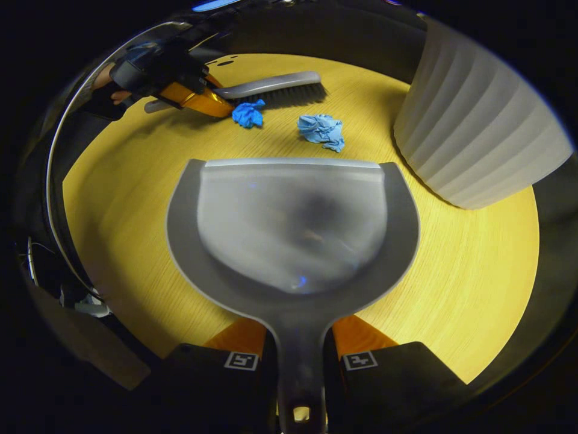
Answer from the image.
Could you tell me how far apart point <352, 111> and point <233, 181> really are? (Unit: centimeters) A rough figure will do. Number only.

22

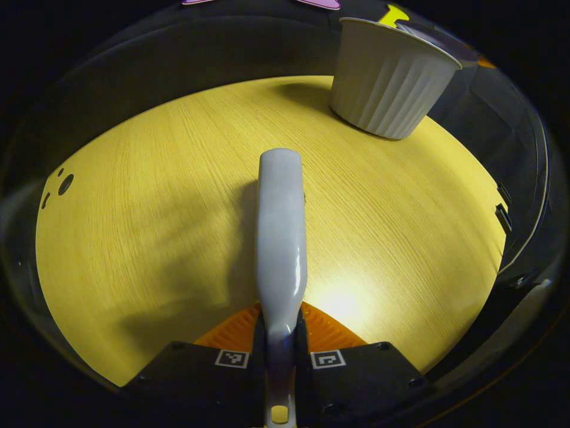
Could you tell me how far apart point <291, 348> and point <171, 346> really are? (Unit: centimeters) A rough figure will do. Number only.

7

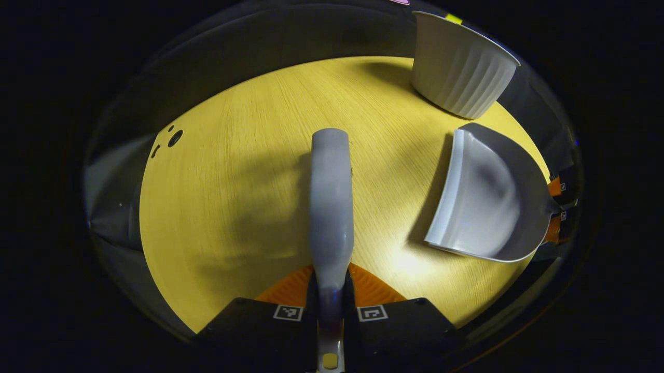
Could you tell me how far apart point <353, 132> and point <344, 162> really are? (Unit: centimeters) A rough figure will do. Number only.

9

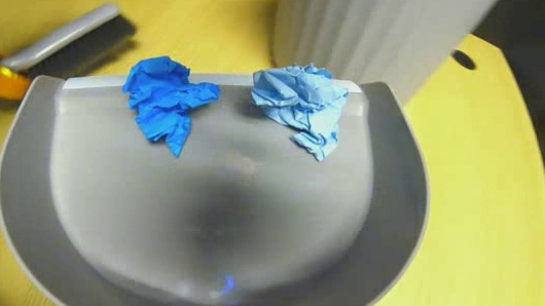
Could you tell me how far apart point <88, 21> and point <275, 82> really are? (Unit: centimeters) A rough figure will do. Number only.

23

